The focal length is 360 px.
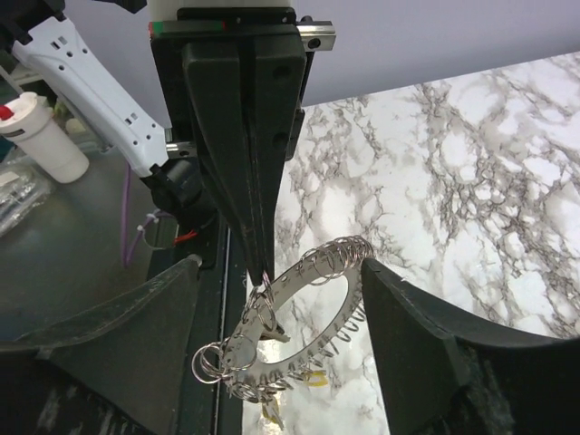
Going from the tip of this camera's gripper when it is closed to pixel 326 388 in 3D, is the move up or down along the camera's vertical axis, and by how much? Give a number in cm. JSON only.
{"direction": "down", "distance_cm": 17.6}

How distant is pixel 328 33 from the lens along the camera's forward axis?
0.522 feet

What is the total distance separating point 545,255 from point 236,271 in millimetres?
414

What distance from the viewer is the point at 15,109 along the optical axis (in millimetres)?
632

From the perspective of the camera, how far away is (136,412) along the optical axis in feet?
0.296

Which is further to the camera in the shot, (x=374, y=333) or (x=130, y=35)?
(x=130, y=35)

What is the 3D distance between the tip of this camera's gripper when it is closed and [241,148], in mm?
57

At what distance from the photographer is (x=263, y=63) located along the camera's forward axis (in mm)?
140

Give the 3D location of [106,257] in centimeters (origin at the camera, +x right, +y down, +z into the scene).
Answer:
(-31.4, 6.5, 59.7)

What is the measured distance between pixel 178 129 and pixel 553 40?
0.796m

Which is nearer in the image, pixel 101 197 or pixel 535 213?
pixel 535 213

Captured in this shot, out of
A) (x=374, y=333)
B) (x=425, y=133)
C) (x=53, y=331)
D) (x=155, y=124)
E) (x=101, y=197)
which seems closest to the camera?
(x=53, y=331)

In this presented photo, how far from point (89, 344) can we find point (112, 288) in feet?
1.803

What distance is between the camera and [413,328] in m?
0.085

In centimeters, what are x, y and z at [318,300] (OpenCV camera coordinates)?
(3.5, 10.8, 47.6)

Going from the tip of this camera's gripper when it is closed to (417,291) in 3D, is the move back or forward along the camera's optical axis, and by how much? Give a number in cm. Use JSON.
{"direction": "back", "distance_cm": 4.6}

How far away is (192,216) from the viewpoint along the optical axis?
1.830ft

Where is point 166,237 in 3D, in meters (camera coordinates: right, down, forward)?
(-0.211, 0.031, 0.595)

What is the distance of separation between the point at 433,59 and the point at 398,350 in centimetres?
73.4

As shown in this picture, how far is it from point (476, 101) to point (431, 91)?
0.083 meters

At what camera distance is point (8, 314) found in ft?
1.863

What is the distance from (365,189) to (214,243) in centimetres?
25.5

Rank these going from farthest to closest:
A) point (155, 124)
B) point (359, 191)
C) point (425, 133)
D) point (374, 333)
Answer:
point (425, 133) → point (359, 191) → point (155, 124) → point (374, 333)

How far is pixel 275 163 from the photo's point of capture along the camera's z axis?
173 millimetres

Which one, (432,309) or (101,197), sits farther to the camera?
(101,197)

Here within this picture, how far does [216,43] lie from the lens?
0.455 feet

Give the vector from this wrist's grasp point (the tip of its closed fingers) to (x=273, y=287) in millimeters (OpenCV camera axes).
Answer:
(-4, 17, 41)
